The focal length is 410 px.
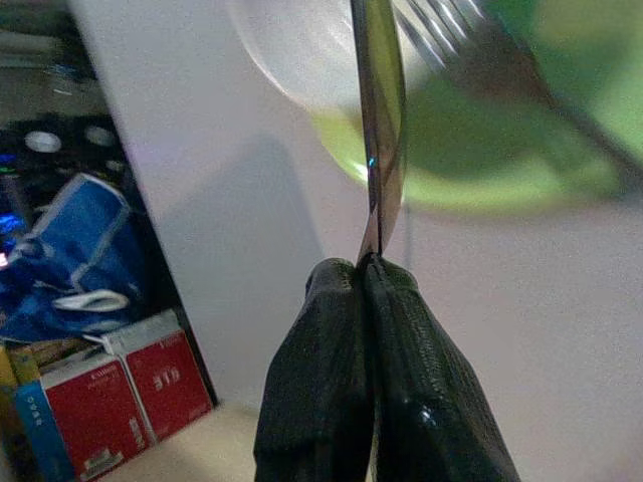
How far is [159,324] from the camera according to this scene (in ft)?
2.219

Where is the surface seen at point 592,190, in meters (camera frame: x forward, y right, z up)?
(0.172, 0.115, 0.023)

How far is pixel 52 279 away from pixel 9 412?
0.204 meters

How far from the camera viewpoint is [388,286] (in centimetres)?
7.8

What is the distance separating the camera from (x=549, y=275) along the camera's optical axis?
0.197 meters

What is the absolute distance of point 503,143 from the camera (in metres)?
0.187

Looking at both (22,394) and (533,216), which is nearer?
(533,216)

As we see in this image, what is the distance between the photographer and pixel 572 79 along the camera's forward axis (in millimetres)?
162

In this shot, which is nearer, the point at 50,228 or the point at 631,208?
the point at 631,208

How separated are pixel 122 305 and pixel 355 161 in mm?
550

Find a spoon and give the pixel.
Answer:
(376, 121)

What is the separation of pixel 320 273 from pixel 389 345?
1.16 inches

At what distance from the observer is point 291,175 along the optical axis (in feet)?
1.074

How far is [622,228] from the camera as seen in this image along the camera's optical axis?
0.551 ft

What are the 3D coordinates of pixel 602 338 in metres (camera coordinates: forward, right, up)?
(0.188, 0.131, -0.045)

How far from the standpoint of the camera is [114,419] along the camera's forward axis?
0.603 meters

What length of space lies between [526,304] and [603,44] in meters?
0.123

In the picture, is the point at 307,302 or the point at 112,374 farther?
the point at 112,374
